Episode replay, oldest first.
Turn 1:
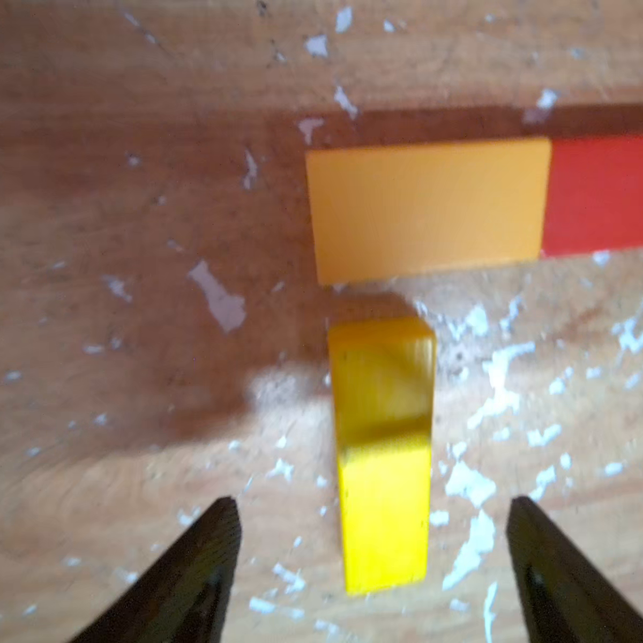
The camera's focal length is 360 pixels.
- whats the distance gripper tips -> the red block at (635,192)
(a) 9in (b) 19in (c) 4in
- c
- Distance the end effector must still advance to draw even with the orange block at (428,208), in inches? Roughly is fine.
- 1in
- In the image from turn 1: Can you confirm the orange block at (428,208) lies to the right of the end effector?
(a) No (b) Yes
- b
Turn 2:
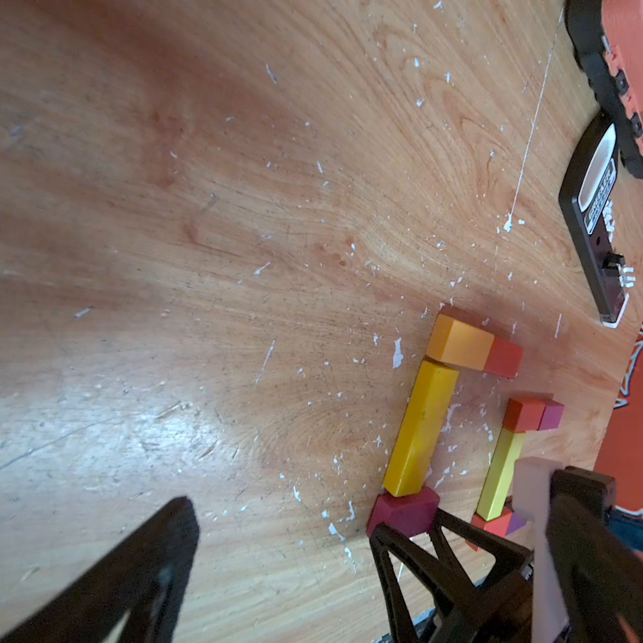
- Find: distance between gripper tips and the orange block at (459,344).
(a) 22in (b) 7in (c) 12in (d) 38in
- b
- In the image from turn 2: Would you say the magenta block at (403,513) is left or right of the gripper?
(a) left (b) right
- b
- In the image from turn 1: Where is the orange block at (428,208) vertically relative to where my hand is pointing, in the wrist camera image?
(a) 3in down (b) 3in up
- b
